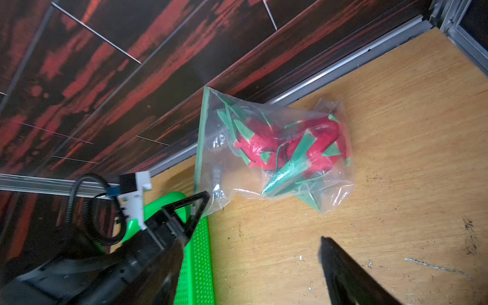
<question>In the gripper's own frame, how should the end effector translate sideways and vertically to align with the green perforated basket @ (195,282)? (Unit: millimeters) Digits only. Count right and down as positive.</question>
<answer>(-104, 280)</answer>
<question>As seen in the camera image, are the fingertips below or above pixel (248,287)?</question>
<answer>above</answer>
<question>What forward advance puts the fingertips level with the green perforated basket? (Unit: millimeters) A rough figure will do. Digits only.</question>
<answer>131</answer>
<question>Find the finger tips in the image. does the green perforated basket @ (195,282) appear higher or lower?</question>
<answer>lower</answer>
